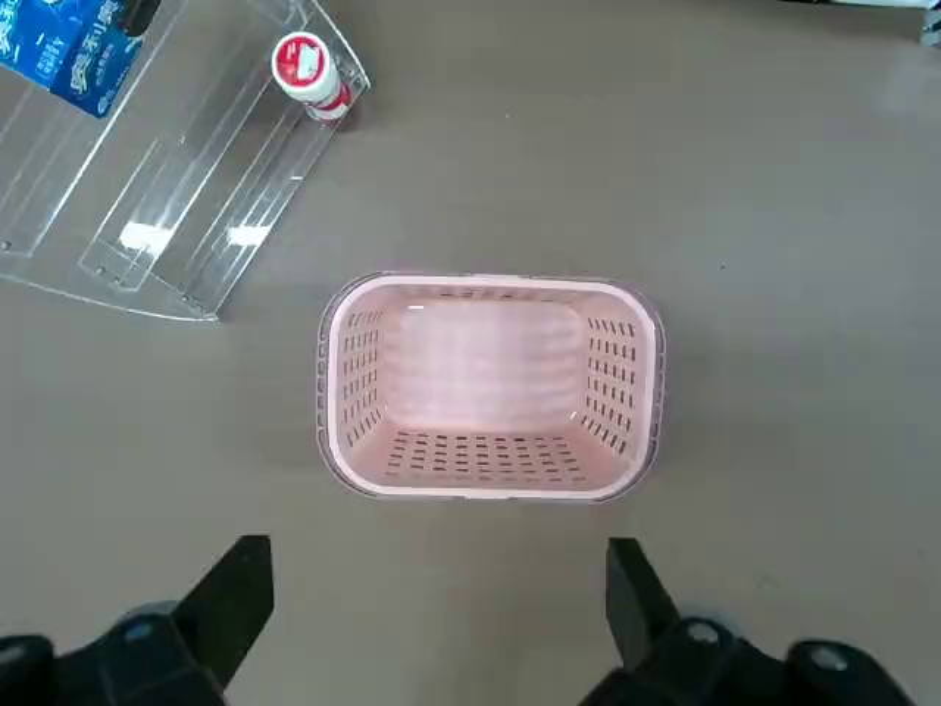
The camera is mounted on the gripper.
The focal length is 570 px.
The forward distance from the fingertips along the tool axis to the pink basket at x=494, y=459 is 42.9 cm.
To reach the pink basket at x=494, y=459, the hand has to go right.
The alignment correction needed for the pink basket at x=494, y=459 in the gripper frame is 2.4 cm right and 10.7 cm down.
